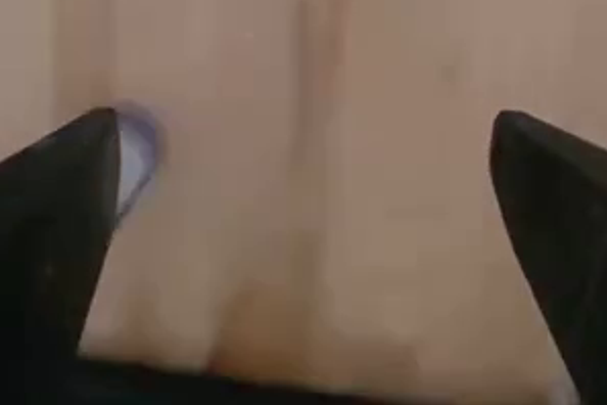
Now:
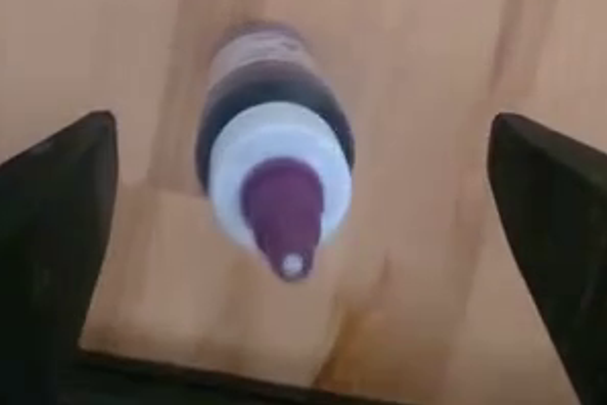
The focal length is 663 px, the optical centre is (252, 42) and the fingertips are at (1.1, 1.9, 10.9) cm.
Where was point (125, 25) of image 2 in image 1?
[20, 112]
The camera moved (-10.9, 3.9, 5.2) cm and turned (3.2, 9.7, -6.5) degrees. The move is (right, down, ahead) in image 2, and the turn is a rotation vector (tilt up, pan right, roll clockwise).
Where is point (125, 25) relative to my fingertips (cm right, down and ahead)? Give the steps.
Same point in image 1: (20, 112)
Lens distortion: small
Without the rotation = (20, 112) rotated by (-3.2, -9.7, 6.5) degrees = (-127, 121)
Parallax in x = -127 − 125 = -252 px
Pixels from centre = -127 − 252 = -379 px
Depth = (focal length × move right − pixels from centre × move ahead) ÷ parallax = (663 × (-10.9) − (-379) × 5.2) ÷ (-252) = (-7226.7 − (-1970.8)) ÷ (-252) = -5255.9 ÷ (-252) = 20.9 cm
Right of the camera = (x − centre x) × depth ÷ focal length = (125 − 252) × 20.9 ÷ 663 = -4.0 cm
Down from the camera = (y − centre y) × depth ÷ focal length = (25 − 42) × 20.9 ÷ 663 = -0.5 cm
Offset = (right, down, depth) − fingertips = (-4.0, -0.5, 20.9) − (1.1, 1.9, 10.9) = (-5.1, -2.4, 10.0) cm
Between the fingers? no
